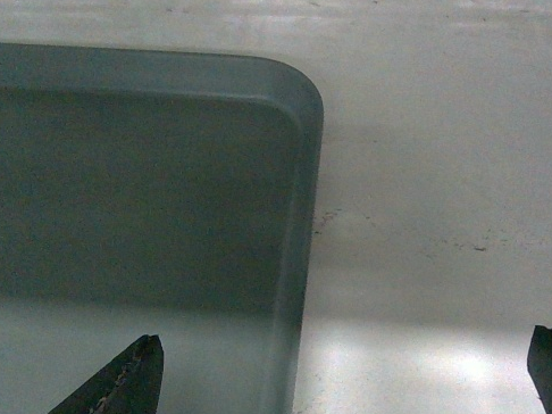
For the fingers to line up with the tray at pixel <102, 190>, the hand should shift 8.9 centimeters left.
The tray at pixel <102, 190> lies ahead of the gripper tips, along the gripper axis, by 8.7 centimeters.
